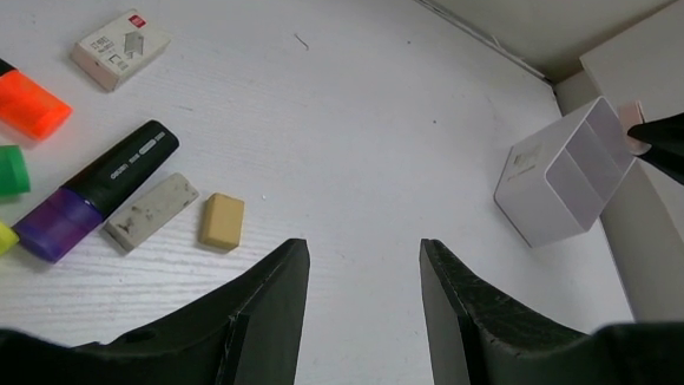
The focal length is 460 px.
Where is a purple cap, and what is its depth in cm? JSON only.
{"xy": [51, 230], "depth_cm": 22.4}
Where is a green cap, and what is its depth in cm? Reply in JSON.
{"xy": [14, 175], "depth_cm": 22.4}
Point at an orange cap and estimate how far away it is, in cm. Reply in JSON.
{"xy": [30, 108], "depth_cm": 24.1}
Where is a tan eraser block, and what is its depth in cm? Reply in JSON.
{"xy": [224, 210], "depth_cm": 29.9}
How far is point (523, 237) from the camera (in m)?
0.581
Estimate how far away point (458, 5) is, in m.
0.708
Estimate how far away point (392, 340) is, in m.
0.369
